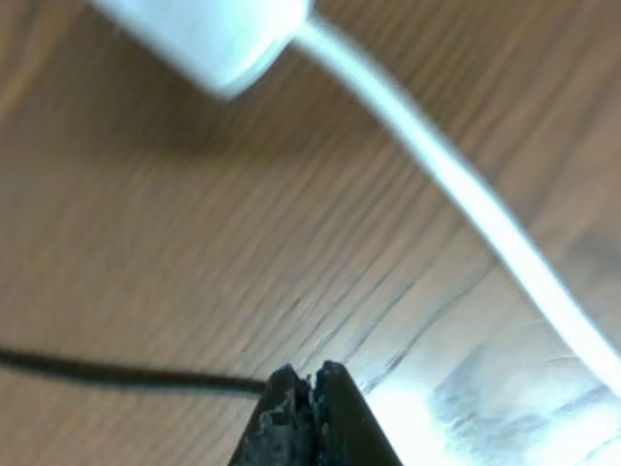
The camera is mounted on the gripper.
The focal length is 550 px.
**Question:** How far would I have to move to get from the spot at pixel (381,11) to the spot at pixel (618,332) in a straight line? In mm, please. Write numbers in words.
**Answer:** one hundred thirty-one millimetres

**Question:** How do the spot at pixel (618,332) and the spot at pixel (300,456) compare, which is closer to the camera?
**Answer:** the spot at pixel (300,456)

**Question:** What's the camera depth reading for the spot at pixel (216,240)? In mm, please. Write numbers in words.
**Answer:** one hundred ninety millimetres

**Question:** How far does the spot at pixel (381,11) lie from the point of view of this shot? In mm, please. Write numbers in words.
**Answer:** one hundred seventy-eight millimetres

**Question:** The spot at pixel (283,337) is how far from the camera? In mm, please. Write numbers in words.
**Answer:** one hundred ninety-two millimetres

**Question:** How far is the spot at pixel (259,369) from me, looking through this camera? In mm, please. Write numbers in words.
**Answer:** one hundred ninety-four millimetres

